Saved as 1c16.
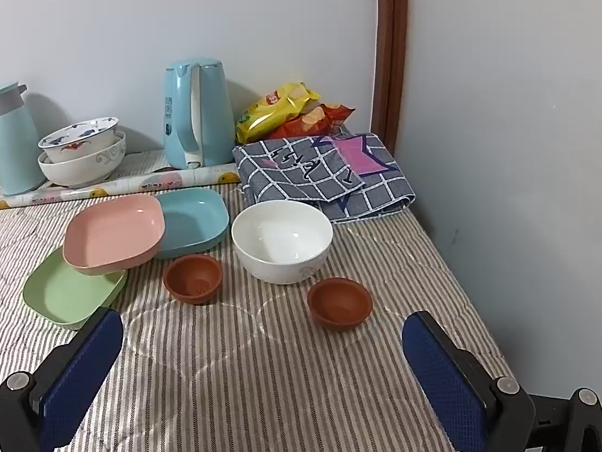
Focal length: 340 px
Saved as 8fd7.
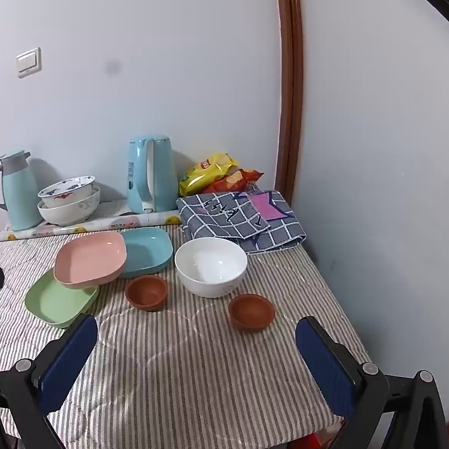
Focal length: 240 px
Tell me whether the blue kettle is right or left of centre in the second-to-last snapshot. left
